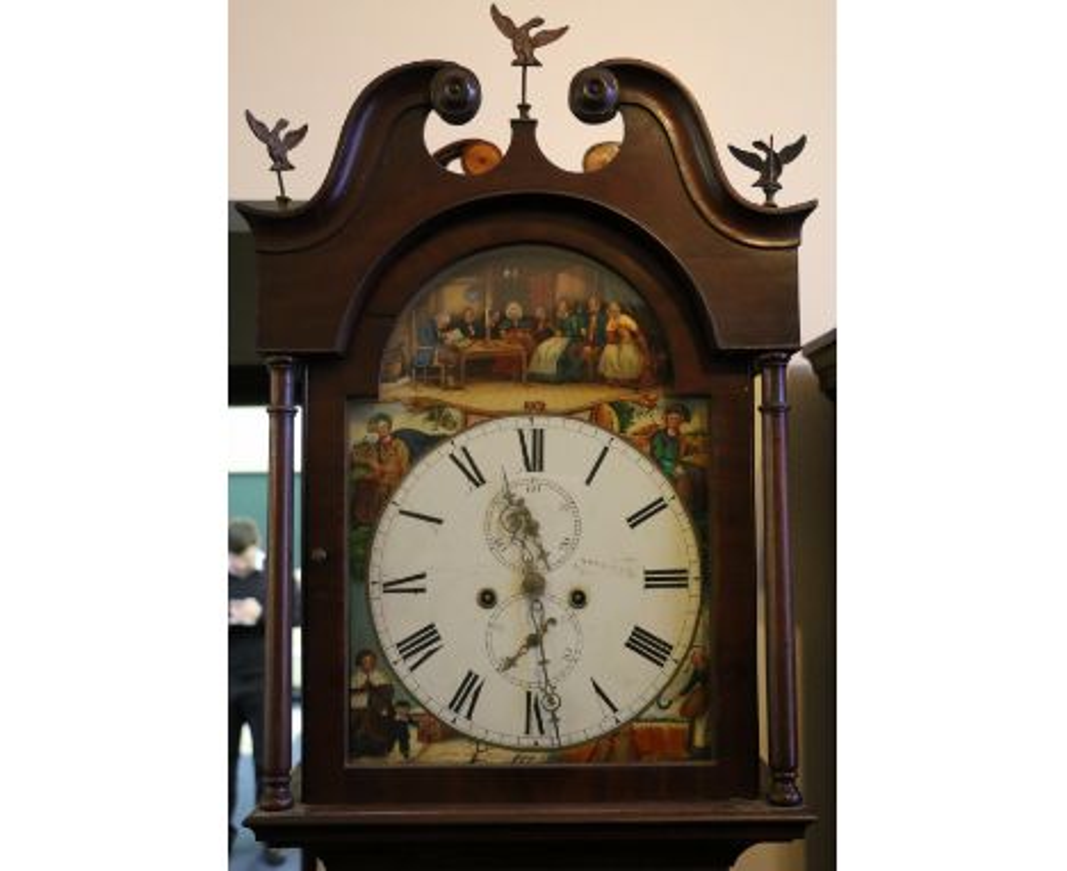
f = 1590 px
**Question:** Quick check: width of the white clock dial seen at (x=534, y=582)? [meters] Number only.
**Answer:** 0.319

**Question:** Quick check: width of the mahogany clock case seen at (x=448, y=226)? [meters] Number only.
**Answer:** 0.508

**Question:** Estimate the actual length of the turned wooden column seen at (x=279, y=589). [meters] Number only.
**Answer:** 0.431

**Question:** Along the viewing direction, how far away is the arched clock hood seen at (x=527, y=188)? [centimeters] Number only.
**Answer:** 153.1

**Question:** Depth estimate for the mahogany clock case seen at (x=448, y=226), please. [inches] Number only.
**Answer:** 60.9

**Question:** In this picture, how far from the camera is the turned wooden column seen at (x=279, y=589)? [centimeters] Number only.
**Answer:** 151.8

